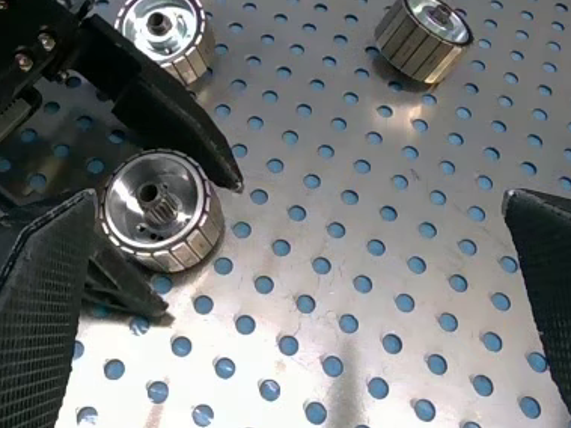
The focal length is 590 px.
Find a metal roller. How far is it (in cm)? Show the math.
Pixel: (421, 35)
Endpoints: (389, 12), (454, 61)
Apparent size = √((454 - 389)² + (61 - 12)²) = 81 px
True size ≈ 3.3 cm
Depth = focal length × true size / apparent size = 590 × 3.3 / 81 = 24.0 cm
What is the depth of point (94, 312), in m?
0.189
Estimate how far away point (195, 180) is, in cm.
19.6
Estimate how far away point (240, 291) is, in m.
0.197
